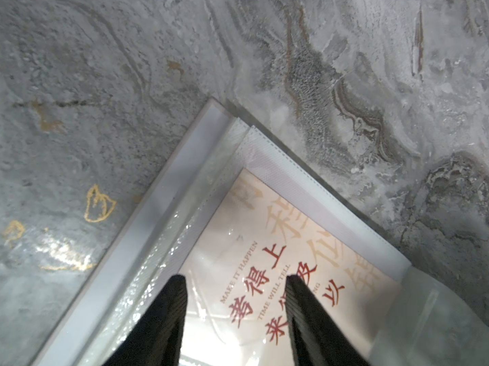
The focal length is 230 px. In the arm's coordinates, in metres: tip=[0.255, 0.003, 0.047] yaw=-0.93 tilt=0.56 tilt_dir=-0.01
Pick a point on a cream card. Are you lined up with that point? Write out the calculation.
Cream card: at (259, 243)
Where the gripper would land: (219, 260)
Error right in the image ≈ 0.023 m
Error up in the image ≈ 0.005 m
Image right, in the arm's axes = (cos(yaw), sin(yaw)) = (cos(-0.93), sin(-0.93)) = (0.598, -0.802)
Image up, in the arm's axes = (-sin(yaw), cos(yaw)) = (0.802, 0.598)
Move = error right × image right + error up × image up = 0.023 × (0.598, -0.802) + 0.005 × (0.802, 0.598) = (0.018, -0.015) m
New position = tip + move = (0.255, 0.003) + (0.018, -0.015) = (0.273, -0.012) m
Length of the move = √(0.018² + (-0.015)²) = 0.023 m
Lined up (within 0.02 m)? 0.023 ≥ 0.02, so no
